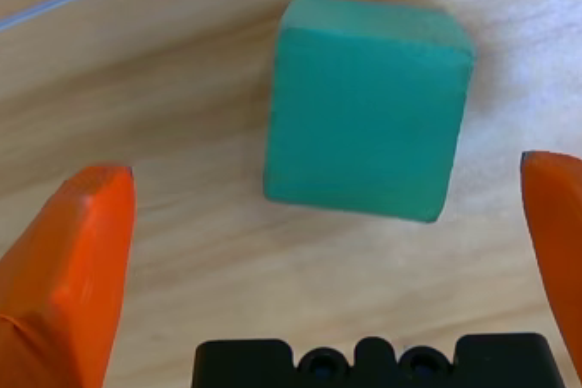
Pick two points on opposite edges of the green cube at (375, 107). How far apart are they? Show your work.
Physical size ≈ 4.0 cm
Endpoints: (273, 94), (460, 119)
Size in the image = √((460 - 273)² + (119 - 94)²) = 189 px
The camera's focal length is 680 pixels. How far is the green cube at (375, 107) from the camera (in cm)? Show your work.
Distance = focal length × physical size / size in the image = 680 × 4.0 / 189 = 14.4 cm
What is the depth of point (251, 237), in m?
0.203
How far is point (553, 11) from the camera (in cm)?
17.0
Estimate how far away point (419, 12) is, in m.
0.167
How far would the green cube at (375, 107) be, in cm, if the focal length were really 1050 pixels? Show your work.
Distance = focal length × physical size / size in the image = 1050 × 4.0 / 189 = 22.2 cm
